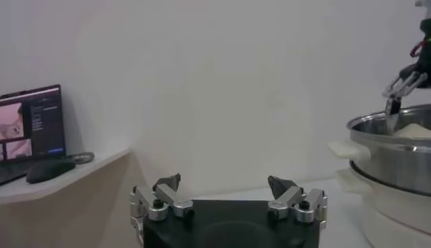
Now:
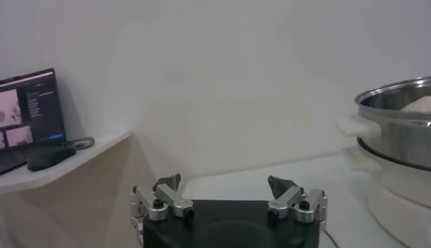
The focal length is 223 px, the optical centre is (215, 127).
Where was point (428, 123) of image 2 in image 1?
[414, 148]
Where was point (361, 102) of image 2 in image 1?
[353, 127]
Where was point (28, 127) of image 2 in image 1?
[29, 140]
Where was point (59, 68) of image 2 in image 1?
[64, 83]
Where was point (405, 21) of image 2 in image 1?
[392, 55]
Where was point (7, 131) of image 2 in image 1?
[7, 144]
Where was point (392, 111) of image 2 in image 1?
[381, 136]
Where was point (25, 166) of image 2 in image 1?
[24, 178]
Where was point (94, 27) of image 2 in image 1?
[103, 48]
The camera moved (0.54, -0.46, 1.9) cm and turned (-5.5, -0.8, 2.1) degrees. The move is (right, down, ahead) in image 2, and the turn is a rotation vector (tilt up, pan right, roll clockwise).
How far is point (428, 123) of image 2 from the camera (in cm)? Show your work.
In image 1: (414, 148)
Lens distortion: small
Corrected for the turn = (414, 148) rotated by (5.5, 0.8, -2.1) degrees = (419, 119)
Shift in x = 419 − 428 = -9 px, too small to triangulate
Estimated depth ≈ 25.6 cm
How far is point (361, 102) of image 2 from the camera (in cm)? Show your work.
In image 1: (353, 127)
Lens distortion: small
Corrected for the turn = (353, 127) rotated by (5.5, 0.8, -2.1) degrees = (358, 100)
Shift in x = 358 − 361 = -3 px, too small to triangulate
Estimated depth ≈ 40.3 cm
